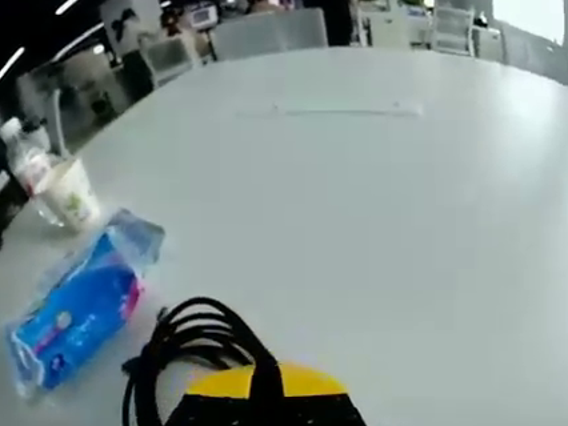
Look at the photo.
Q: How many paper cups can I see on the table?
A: There is one paper cup on the table.
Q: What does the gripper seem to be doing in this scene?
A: It seems to be held over a mostly empty white table, perhaps about to handle one of the items on it, though the exact task isn't clear.
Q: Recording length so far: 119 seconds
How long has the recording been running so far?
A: It has been running for 119 seconds.
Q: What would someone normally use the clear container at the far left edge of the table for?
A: It looks like a plastic bottle, which is normally used for holding drinks.
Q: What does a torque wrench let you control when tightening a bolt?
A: The amount of turning force
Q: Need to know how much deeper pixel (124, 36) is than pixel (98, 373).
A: 238.0 centimeters
